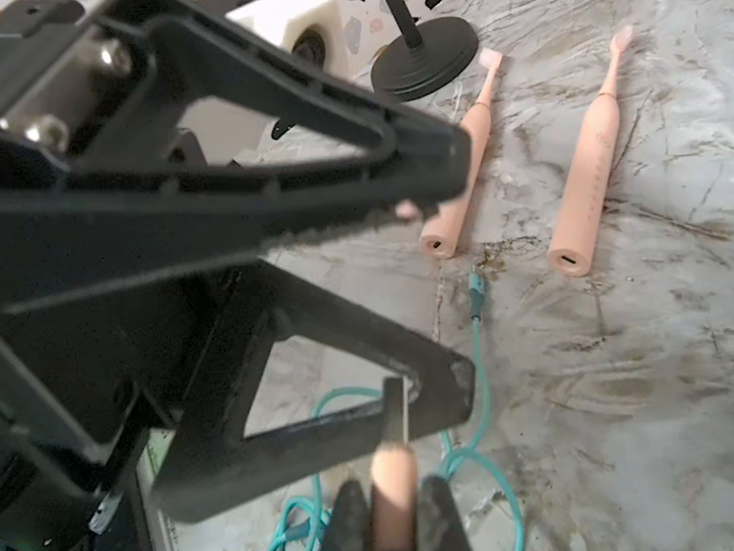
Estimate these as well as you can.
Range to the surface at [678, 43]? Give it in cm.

41.3

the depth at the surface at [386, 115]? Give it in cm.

10.2

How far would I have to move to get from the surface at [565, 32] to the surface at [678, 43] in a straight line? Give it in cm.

10.4

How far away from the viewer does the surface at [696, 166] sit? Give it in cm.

34.1

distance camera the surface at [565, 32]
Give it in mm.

490

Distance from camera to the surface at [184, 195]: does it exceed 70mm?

Yep.

